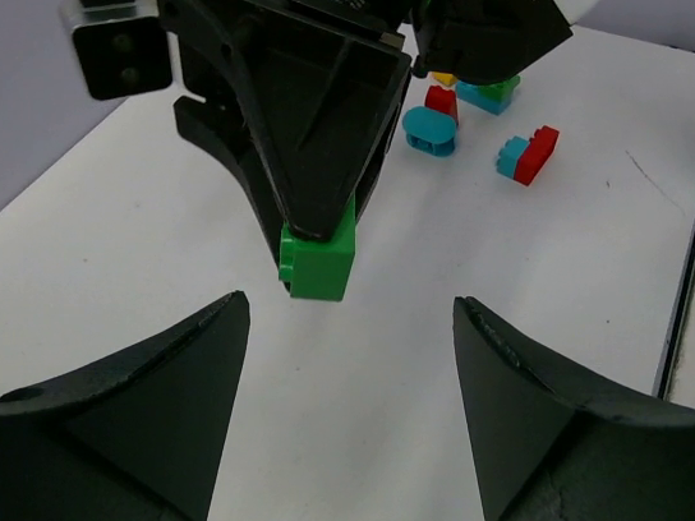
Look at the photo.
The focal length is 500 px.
Can you tell me which is farther away, point (83,60) or point (30,317)? -> I'd go with point (30,317).
How much is the distance from point (437,3) to point (30,317)? -> 48.7 centimetres or so.
i need the depth for point (320,353) -> I'd say 46.0 centimetres.
